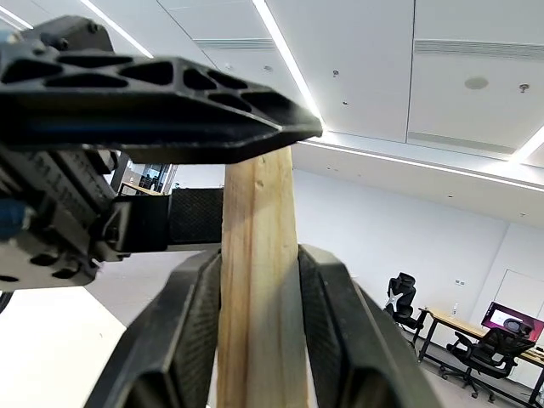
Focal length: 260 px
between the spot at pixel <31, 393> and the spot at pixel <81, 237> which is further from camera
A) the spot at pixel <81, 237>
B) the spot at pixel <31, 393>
B
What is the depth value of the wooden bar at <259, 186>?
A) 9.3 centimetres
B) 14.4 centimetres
A
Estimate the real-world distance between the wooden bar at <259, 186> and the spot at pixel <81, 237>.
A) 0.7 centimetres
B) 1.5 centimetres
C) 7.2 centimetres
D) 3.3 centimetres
C
